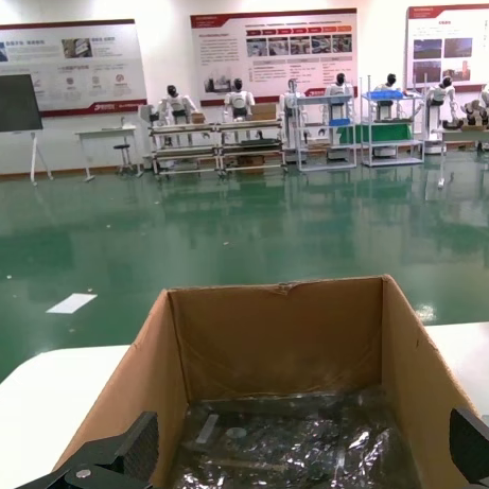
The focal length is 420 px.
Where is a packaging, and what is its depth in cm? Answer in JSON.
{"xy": [338, 334], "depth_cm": 46.6}
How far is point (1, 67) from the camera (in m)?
6.011
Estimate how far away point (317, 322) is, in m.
0.460
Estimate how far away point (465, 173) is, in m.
5.477
